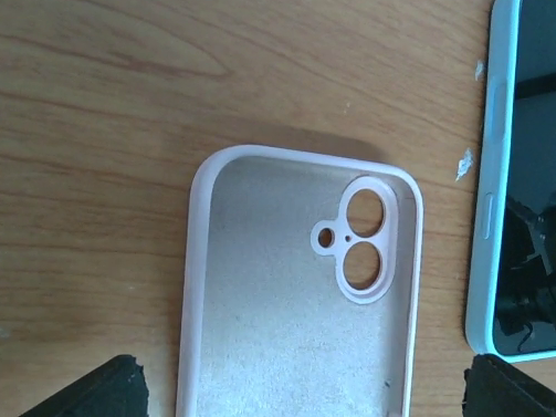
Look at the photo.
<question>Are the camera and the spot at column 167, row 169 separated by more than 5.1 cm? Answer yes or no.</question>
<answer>Yes</answer>
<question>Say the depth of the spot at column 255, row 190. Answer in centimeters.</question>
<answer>I'd estimate 12.8 cm.</answer>
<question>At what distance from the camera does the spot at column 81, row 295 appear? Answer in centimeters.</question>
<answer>The depth is 10.9 cm.</answer>
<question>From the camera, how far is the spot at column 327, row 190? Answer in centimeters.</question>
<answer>I'd say 13.9 cm.</answer>
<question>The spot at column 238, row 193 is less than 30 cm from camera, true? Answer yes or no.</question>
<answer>Yes</answer>
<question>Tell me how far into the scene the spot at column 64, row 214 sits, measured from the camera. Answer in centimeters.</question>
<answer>I'd estimate 10.7 cm.</answer>
